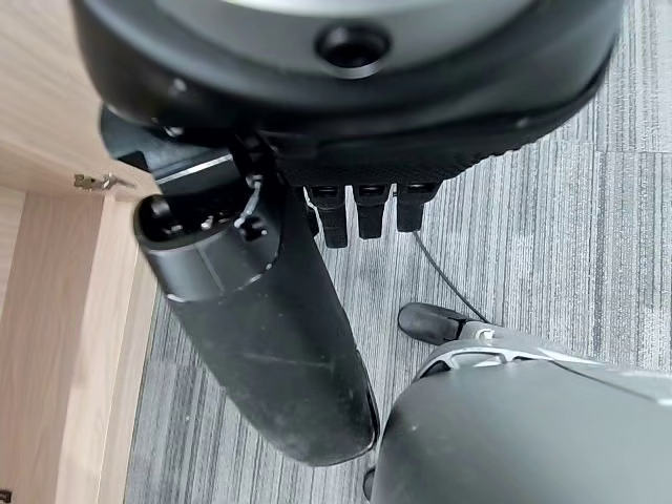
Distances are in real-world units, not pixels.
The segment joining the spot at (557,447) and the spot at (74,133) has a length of 46.6 centimeters.
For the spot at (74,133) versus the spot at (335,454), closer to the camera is the spot at (335,454).
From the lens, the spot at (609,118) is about 51.9 centimeters away.
